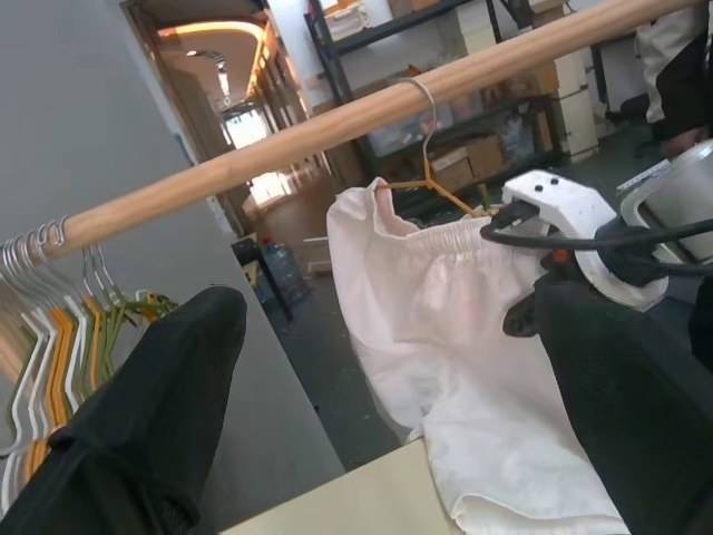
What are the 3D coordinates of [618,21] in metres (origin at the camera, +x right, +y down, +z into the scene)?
(0.179, -0.170, 0.294)

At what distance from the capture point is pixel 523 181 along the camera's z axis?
0.32 metres

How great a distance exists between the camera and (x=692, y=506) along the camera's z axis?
0.06 meters

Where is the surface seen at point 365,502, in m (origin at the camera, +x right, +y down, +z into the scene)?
(0.010, 0.211, 0.398)

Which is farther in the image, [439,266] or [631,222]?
[439,266]

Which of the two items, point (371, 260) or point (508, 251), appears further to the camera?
point (371, 260)

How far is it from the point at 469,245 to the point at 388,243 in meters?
0.09

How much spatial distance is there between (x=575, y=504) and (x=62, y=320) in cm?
42.4

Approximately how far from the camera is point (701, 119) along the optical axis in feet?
2.65

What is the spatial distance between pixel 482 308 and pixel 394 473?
0.18 meters

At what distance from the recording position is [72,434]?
0.06m

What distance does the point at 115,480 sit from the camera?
60 millimetres

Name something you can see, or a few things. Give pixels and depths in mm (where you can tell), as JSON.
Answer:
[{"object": "wire hanger", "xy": [429, 183]}, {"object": "wooden rail", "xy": [277, 149], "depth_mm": 327}, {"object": "shorts", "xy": [446, 334], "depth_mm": 438}]

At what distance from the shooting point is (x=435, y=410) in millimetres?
445

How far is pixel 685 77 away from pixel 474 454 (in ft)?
2.71

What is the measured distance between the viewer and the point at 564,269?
0.30 metres

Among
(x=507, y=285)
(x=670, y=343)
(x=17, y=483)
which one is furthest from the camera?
(x=507, y=285)

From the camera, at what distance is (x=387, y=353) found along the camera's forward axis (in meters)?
0.48
